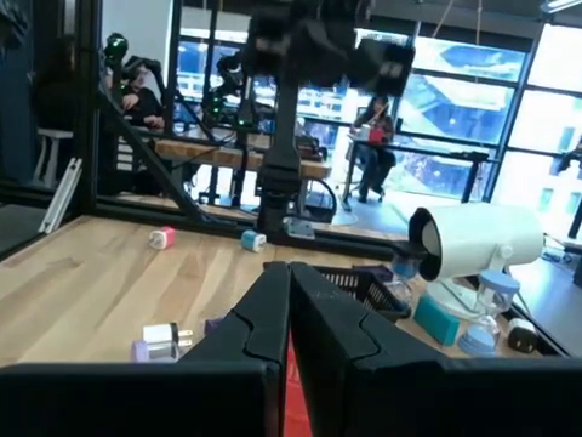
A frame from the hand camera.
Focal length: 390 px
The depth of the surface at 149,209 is 75.8 centimeters.
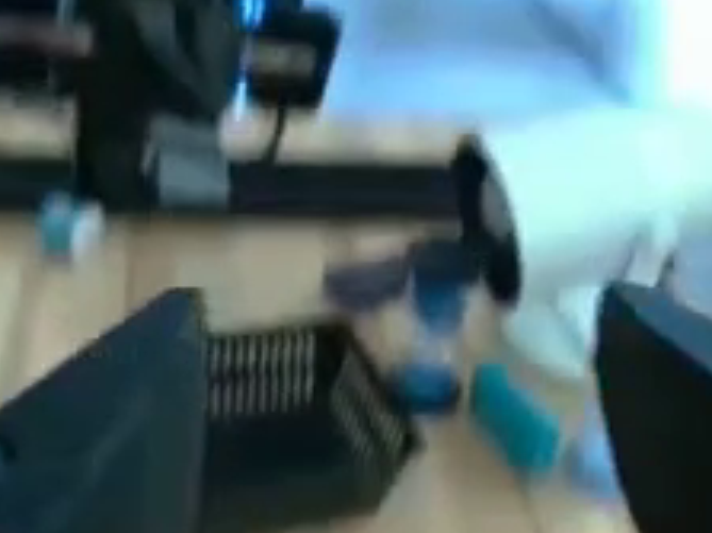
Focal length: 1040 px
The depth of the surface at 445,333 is 60.1 centimeters.
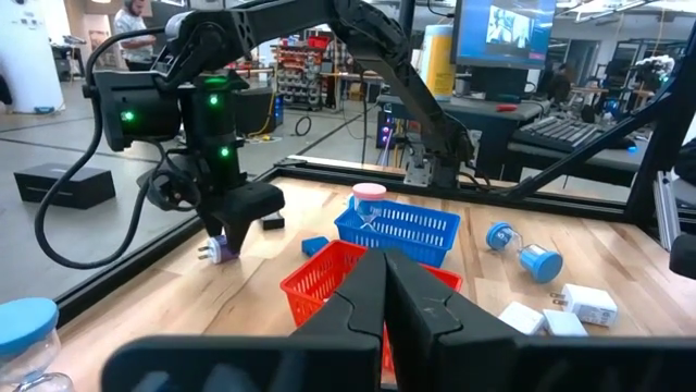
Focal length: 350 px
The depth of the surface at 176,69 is 35.2 centimeters.
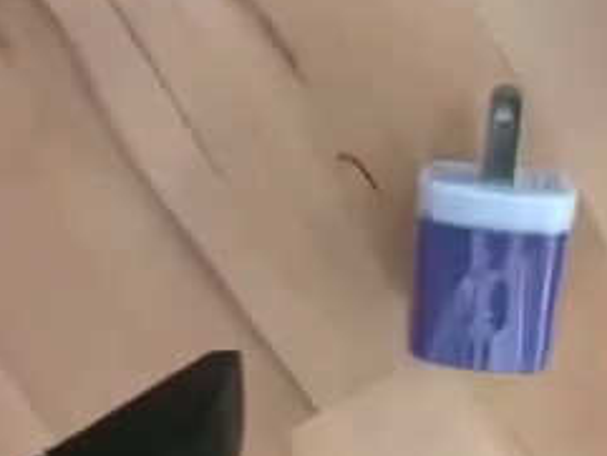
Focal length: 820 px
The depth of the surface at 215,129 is 17.7 centimeters.
